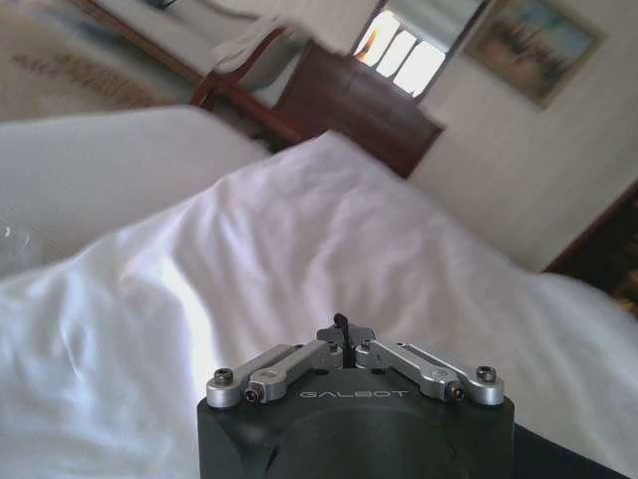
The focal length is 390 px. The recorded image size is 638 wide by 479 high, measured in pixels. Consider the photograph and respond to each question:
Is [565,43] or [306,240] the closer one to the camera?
[306,240]

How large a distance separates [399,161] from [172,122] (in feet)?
6.72

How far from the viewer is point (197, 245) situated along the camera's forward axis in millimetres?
474

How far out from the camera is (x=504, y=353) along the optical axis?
743 mm

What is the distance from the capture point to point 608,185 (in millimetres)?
3191

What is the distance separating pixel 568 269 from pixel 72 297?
3810 millimetres

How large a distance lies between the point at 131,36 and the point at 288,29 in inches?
43.23

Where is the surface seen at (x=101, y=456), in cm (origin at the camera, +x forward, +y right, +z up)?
(25.1, -14.1, -13.6)

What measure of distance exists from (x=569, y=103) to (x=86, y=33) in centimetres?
370.6

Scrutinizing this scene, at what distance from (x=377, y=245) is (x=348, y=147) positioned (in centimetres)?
75.7

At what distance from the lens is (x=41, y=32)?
2.41 m

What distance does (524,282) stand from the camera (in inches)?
54.89

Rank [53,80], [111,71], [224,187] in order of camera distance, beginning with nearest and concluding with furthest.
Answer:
1. [224,187]
2. [53,80]
3. [111,71]

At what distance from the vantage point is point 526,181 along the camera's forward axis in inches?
129.80

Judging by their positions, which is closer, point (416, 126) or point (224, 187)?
point (224, 187)

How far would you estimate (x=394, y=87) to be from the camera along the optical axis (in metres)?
3.10

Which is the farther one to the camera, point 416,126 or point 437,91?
point 437,91

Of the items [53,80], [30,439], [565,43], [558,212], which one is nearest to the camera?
[30,439]

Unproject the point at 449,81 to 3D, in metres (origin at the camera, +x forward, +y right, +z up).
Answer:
(3.132, 1.027, 1.311)

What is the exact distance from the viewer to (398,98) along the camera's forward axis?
2.82 m

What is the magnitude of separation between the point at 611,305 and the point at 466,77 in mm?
2205

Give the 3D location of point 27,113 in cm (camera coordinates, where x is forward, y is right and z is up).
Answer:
(163.8, -123.3, 55.5)

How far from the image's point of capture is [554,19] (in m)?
2.86
